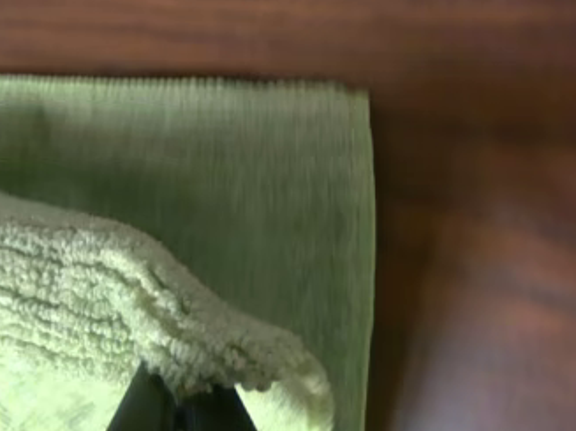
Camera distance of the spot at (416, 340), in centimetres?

Approximately 15.4 centimetres

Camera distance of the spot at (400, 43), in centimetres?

Approximately 14.9 centimetres

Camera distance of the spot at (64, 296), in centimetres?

Approximately 12.8 centimetres

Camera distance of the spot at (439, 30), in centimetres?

Approximately 14.5 centimetres

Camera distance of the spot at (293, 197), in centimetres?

Approximately 15.9 centimetres

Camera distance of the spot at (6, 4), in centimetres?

Approximately 19.7 centimetres

